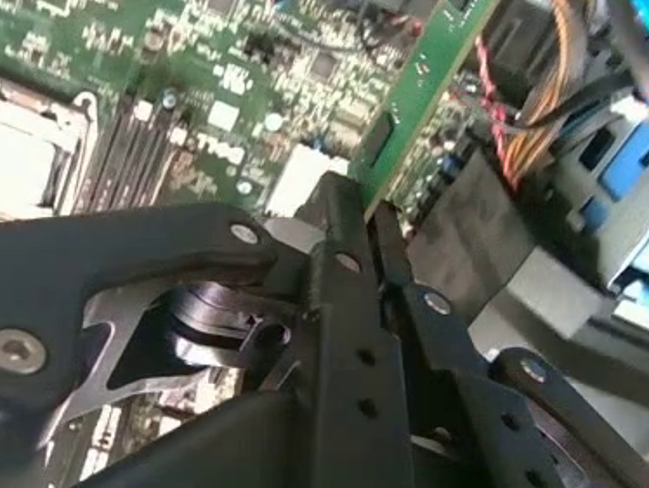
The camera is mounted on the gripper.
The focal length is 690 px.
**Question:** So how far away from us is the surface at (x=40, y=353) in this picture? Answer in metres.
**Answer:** Estimated at 0.075 m.

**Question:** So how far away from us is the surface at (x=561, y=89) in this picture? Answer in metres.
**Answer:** Estimated at 0.266 m.

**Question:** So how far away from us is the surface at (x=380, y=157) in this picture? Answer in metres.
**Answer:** Estimated at 0.162 m.

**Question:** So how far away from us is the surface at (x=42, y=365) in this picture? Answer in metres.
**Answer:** Estimated at 0.074 m.

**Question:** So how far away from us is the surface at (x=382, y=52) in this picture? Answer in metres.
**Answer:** Estimated at 0.346 m.

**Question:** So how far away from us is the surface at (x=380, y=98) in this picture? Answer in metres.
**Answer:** Estimated at 0.358 m.

